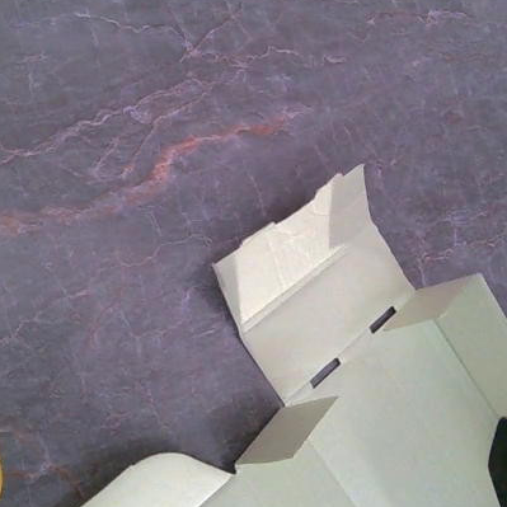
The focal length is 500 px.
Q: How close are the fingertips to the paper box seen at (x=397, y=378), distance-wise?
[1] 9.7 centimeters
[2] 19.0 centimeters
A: 2
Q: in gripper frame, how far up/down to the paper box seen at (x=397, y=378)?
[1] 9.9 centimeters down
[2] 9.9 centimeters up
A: 1
